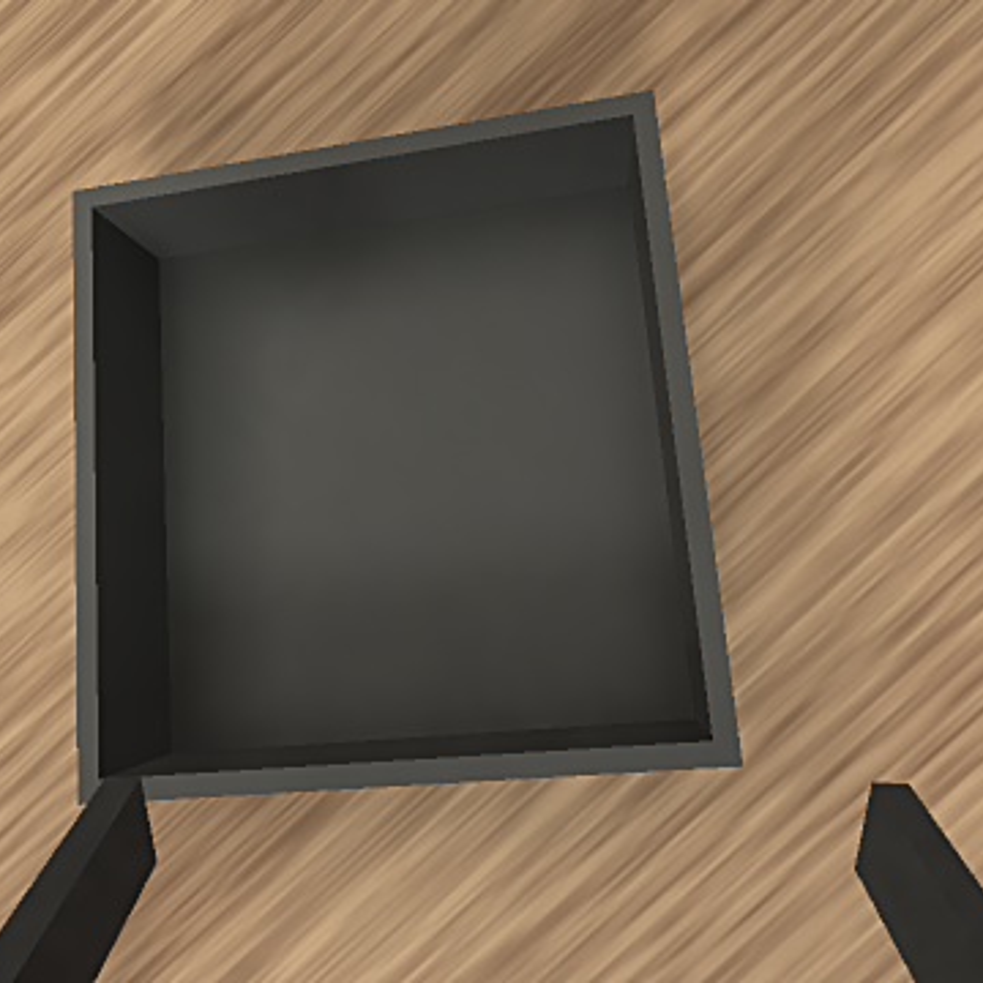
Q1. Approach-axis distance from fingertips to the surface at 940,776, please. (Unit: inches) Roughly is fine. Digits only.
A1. 2

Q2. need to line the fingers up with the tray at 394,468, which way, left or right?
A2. left

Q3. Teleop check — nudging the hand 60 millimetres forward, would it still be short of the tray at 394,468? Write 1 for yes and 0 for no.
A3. 1

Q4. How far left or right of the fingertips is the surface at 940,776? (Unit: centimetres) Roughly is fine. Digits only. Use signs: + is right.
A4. 9

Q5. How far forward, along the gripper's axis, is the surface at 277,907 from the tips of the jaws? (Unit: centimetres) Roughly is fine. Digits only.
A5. 5

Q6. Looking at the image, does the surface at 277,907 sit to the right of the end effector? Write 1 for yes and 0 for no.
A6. 0

